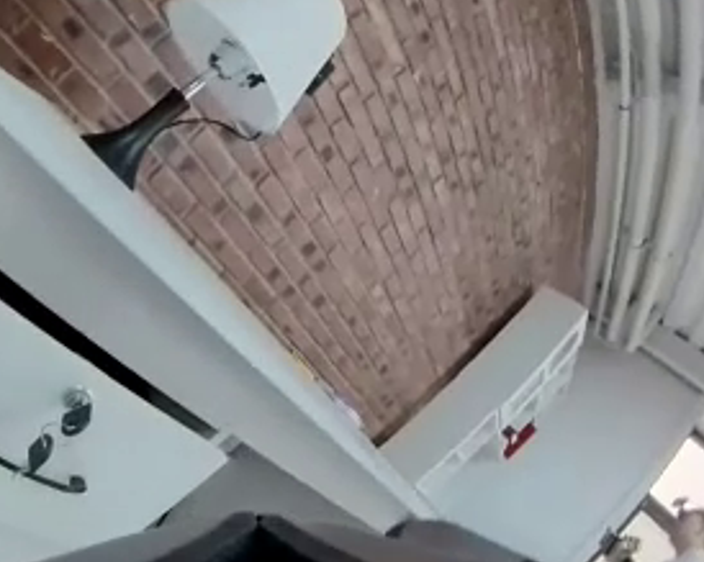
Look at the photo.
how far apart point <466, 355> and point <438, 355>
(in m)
approx. 0.26 m
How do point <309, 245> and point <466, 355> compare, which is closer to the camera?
point <309, 245>
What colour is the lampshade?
White
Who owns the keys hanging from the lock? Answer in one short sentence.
I can't tell from the photo who owns the keys.
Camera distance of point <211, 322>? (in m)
approx. 0.22 m
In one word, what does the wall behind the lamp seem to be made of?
Brick
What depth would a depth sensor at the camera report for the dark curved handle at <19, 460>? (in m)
approx. 0.19 m
